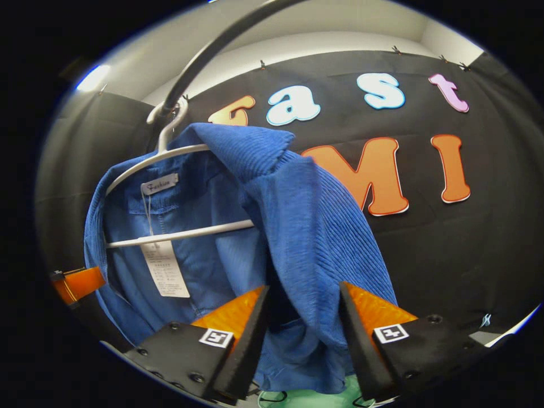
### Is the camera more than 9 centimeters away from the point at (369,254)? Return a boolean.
true

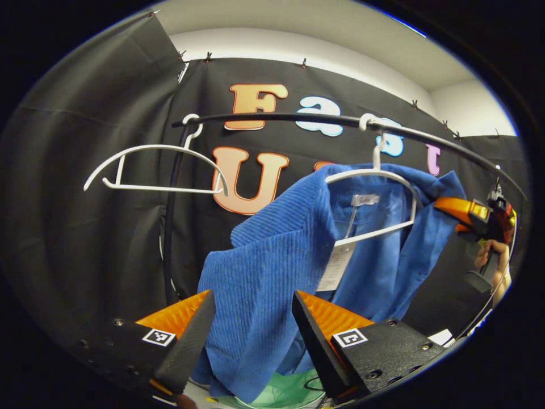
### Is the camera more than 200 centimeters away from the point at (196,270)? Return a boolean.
false

